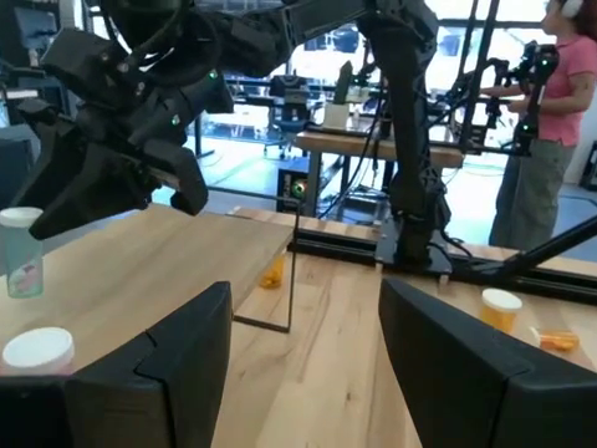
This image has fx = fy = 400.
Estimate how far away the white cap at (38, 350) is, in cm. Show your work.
Physical size ~ 2.8 cm
Opposite edges: (3, 350), (74, 350)
Size in the image = 74 - 3 = 71 px
Depth = focal length * physical size / size in the image = 400 * 2.8 / 71 = 15.8 cm
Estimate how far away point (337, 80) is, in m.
2.06
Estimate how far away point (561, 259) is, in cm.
76.7
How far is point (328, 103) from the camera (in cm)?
210.4
